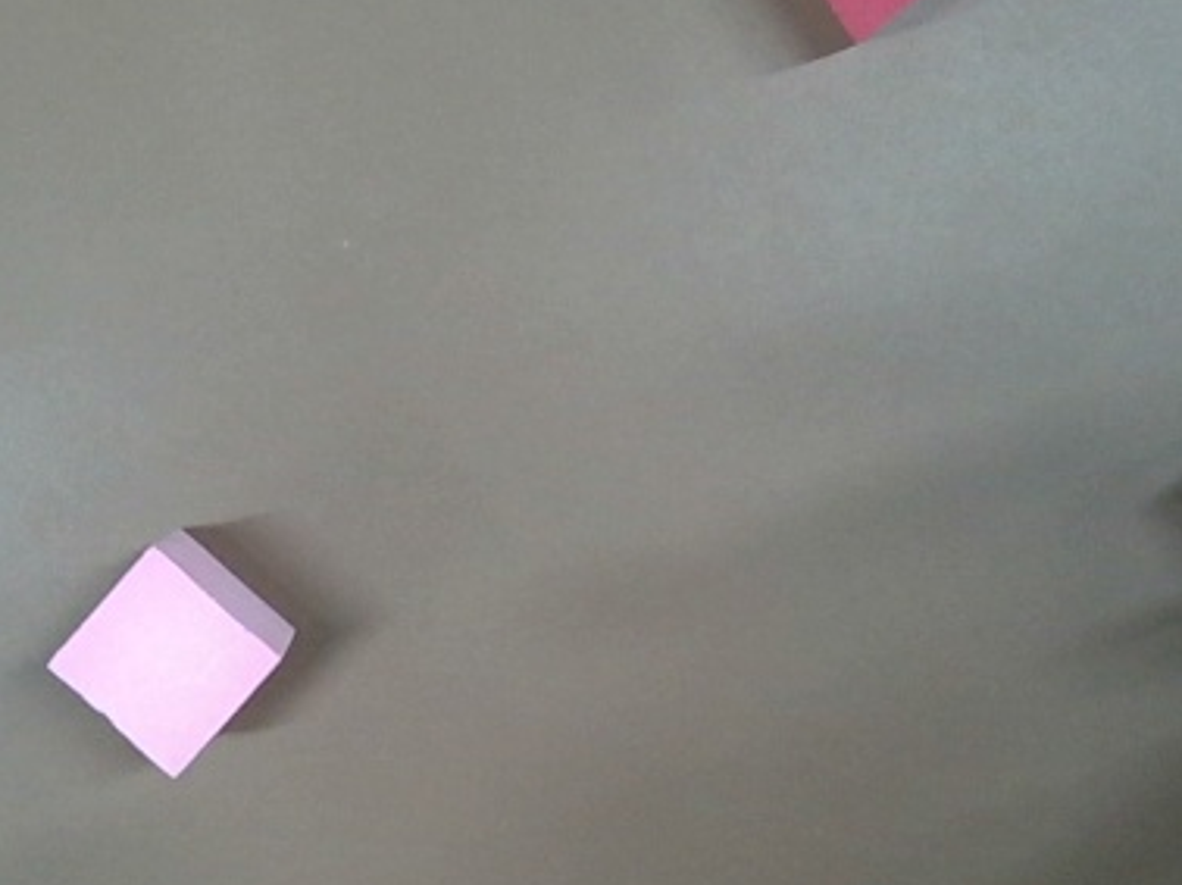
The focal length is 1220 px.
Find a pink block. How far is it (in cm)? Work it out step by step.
Location: (173, 652)
Edge pixels: (108, 591), (240, 710)
Apparent size = √((240 − 108)² + (710 − 591)²) = 178 px
Real size ≈ 6.4 cm
Depth = focal length × real size / apparent size = 1220 × 6.4 / 178 = 43.9 cm
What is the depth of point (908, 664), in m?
0.506
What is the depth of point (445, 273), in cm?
48.4
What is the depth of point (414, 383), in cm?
48.8
